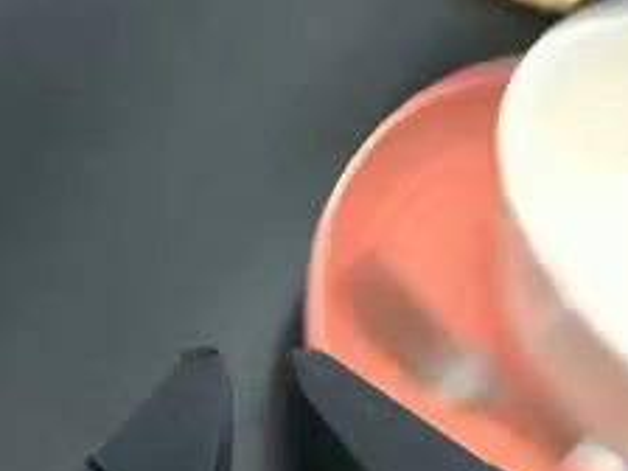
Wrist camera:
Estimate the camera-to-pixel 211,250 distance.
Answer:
around 287 millimeters
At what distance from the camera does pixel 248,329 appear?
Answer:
around 271 millimeters
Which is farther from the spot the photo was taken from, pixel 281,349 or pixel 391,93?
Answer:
pixel 391,93
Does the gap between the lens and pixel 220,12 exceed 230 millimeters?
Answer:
yes
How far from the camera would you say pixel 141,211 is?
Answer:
around 290 millimeters
